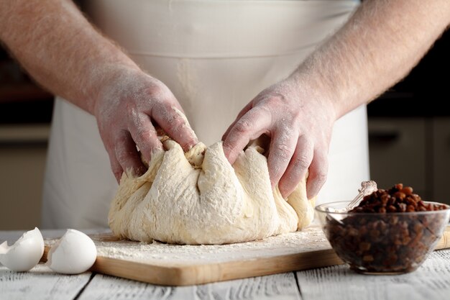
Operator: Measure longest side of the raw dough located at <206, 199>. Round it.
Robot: 21 cm
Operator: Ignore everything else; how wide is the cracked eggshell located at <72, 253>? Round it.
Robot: 4 cm
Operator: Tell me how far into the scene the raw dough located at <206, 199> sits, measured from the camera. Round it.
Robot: 113 cm
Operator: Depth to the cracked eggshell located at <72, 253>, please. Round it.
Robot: 102 cm
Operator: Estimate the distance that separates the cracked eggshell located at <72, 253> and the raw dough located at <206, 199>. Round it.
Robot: 17 cm
